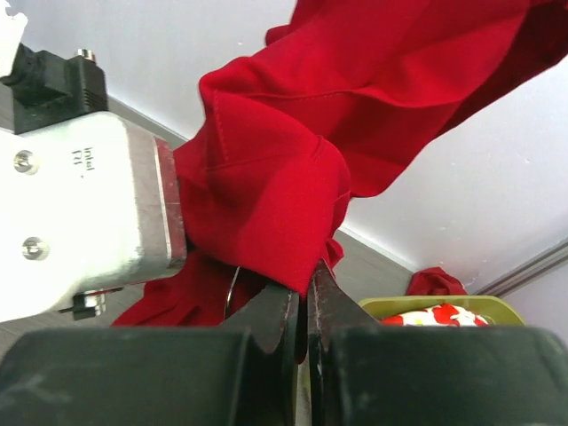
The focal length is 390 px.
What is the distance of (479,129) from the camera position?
619 millimetres

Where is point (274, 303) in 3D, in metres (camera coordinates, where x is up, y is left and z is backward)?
(-0.022, 0.002, -0.094)

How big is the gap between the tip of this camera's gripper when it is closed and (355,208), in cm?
66.7

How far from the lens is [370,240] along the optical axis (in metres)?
0.827

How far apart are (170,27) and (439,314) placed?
64.2 cm

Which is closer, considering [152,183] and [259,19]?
[152,183]

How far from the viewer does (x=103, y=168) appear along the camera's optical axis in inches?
3.70

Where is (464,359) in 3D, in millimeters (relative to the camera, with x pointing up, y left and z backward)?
(-12, -15, -31)

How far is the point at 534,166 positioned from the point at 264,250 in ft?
2.220

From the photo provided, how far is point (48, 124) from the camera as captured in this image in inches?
3.86

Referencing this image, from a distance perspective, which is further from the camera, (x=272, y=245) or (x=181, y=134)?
(x=181, y=134)

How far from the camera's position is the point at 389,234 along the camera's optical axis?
82.1 cm

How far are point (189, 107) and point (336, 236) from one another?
39.1cm

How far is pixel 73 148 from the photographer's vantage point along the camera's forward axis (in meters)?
0.096

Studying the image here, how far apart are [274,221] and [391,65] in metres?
0.091

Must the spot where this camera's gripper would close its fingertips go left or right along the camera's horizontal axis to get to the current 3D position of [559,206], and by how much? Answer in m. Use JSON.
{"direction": "right", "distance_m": 0.495}

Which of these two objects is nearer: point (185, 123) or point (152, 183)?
point (152, 183)

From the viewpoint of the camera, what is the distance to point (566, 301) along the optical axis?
66.2 centimetres

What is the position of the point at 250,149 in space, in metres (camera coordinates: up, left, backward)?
(0.022, 0.011, -0.136)

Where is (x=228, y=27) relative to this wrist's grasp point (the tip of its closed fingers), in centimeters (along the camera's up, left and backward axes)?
(32.3, 9.7, -48.8)

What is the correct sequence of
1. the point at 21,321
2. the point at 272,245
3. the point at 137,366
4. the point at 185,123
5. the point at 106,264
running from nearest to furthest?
the point at 137,366 → the point at 106,264 → the point at 272,245 → the point at 21,321 → the point at 185,123

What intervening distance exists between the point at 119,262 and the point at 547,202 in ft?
2.532

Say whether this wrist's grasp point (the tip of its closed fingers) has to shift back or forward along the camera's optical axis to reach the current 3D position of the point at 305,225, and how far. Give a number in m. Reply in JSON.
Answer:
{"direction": "back", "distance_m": 0.023}

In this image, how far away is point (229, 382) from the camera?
1.32 inches

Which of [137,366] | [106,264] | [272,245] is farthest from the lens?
[272,245]

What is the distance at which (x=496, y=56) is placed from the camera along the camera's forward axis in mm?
159

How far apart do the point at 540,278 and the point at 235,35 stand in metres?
0.745
